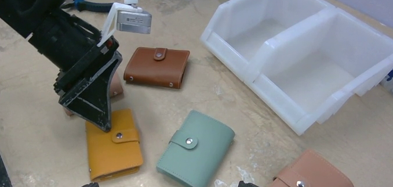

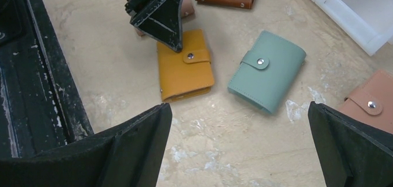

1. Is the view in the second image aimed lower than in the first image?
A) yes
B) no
A
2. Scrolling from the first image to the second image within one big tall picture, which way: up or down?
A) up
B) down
B
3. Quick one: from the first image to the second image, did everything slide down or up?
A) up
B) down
A
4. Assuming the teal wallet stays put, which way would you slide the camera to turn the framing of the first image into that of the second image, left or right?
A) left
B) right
A
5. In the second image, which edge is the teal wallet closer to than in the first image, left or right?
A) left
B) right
B
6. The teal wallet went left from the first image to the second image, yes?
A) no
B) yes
A
